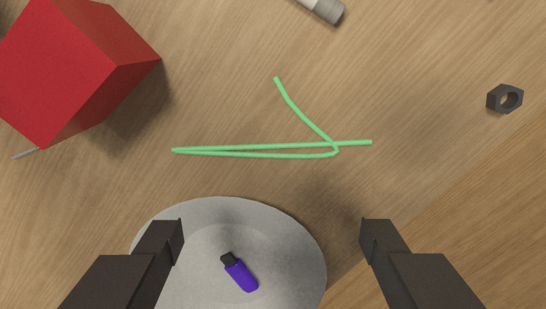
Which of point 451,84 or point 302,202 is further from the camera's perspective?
point 302,202

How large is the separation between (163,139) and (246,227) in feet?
0.36

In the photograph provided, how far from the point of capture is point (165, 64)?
202mm

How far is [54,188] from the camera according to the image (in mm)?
244

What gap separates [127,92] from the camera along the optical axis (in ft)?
0.67

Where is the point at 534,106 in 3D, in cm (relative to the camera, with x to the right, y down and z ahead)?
(20.6, -3.8, 21.3)

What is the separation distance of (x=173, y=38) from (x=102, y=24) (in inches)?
1.83

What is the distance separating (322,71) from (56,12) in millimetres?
161

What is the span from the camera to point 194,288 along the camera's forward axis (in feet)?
0.94

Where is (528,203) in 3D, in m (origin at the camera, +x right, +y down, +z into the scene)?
(1.051, 0.202, 1.112)

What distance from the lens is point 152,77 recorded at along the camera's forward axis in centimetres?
20.6

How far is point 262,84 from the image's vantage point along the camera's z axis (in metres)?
0.21

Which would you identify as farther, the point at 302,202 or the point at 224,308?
the point at 224,308

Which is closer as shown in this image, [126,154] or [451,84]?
[451,84]

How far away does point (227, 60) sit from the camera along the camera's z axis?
201 mm

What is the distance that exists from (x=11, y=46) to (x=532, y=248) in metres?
1.74

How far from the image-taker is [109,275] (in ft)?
0.33

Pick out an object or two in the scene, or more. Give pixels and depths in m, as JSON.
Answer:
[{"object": "nut", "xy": [510, 101], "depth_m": 0.207}, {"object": "plug", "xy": [239, 272], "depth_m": 0.264}, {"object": "block", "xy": [68, 68], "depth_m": 0.144}, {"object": "plate", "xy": [250, 240], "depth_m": 0.261}]
